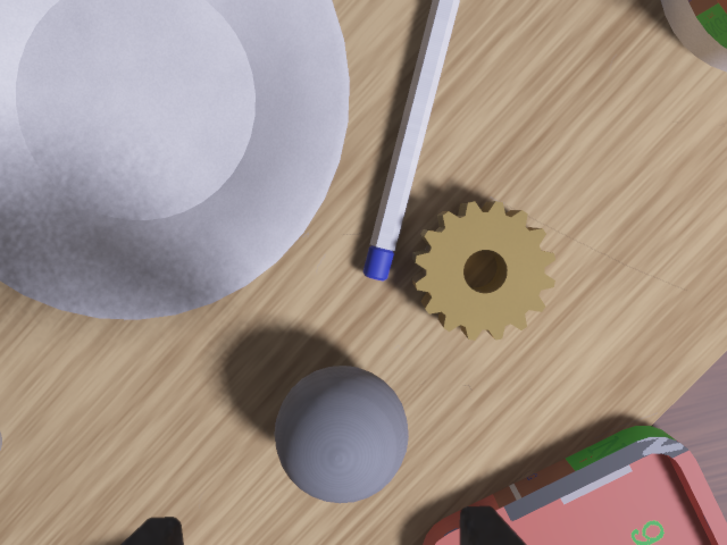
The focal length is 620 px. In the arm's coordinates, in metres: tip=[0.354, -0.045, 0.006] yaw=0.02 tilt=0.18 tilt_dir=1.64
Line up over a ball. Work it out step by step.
Ball: pixel (341, 434)
Going straight down, the gripper lands at: (334, 441)
Gap right in the image ≈ 0.002 m
Gap up in the image ≈ 0.002 m
Image right, in the arm's axes = (cos(yaw), sin(yaw)) = (cos(0.02), sin(0.02)) = (1.000, 0.020)
Image up, in the arm's axes = (-sin(yaw), cos(yaw)) = (-0.020, 1.000)
Move = gap right × image right + gap up × image up = 0.002 × (1.000, 0.020) + 0.002 × (-0.020, 1.000) = (0.002, 0.002) m
Target = tip + move = (0.354, -0.045) + (0.002, 0.002) = (0.356, -0.043) m
Distance to move = √(0.002² + 0.002²) = 0.003 m
Lined up before the move (within 0.02 m)? 0.003 < 0.02, so yes
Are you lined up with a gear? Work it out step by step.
Gear: pixel (507, 282)
Going straight down, the gripper lands at: (334, 441)
Gap right in the image ≈ 0.056 m
Gap up in the image ≈ 0.041 m
Image right, in the arm's axes = (cos(yaw), sin(yaw)) = (cos(0.02), sin(0.02)) = (1.000, 0.020)
Image up, in the arm's axes = (-sin(yaw), cos(yaw)) = (-0.020, 1.000)
Move = gap right × image right + gap up × image up = 0.056 × (1.000, 0.020) + 0.041 × (-0.020, 1.000) = (0.055, 0.042) m
Target = tip + move = (0.354, -0.045) + (0.055, 0.042) = (0.409, -0.003) m
Distance to move = √(0.055² + 0.042²) = 0.069 m
Lined up (within 0.02 m)? 0.069 ≥ 0.02, so no
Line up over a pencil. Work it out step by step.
Pencil: pixel (410, 137)
Going straight down, the gripper lands at: (334, 441)
Gap right in the image ≈ 0.027 m
Gap up in the image ≈ 0.089 m
Image right, in the arm's axes = (cos(yaw), sin(yaw)) = (cos(0.02), sin(0.02)) = (1.000, 0.020)
Image up, in the arm's axes = (-sin(yaw), cos(yaw)) = (-0.020, 1.000)
Move = gap right × image right + gap up × image up = 0.027 × (1.000, 0.020) + 0.089 × (-0.020, 1.000) = (0.025, 0.090) m
Target = tip + move = (0.354, -0.045) + (0.025, 0.090) = (0.379, 0.045) m
Distance to move = √(0.025² + 0.090²) = 0.093 m
Lined up before the move (within 0.02 m)? 0.093 ≥ 0.02, so no
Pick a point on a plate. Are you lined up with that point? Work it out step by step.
Plate: pixel (161, 145)
Going straight down, the gripper lands at: (334, 441)
Gap right in the image ≈ -0.056 m
Gap up in the image ≈ 0.090 m
Image right, in the arm's axes = (cos(yaw), sin(yaw)) = (cos(0.02), sin(0.02)) = (1.000, 0.020)
Image up, in the arm's axes = (-sin(yaw), cos(yaw)) = (-0.020, 1.000)
Move = gap right × image right + gap up × image up = -0.056 × (1.000, 0.020) + 0.090 × (-0.020, 1.000) = (-0.058, 0.089) m
Target = tip + move = (0.354, -0.045) + (-0.058, 0.089) = (0.296, 0.044) m
Distance to move = √((-0.058)² + 0.089²) = 0.106 m
Lined up (within 0.02 m)? 0.106 ≥ 0.02, so no
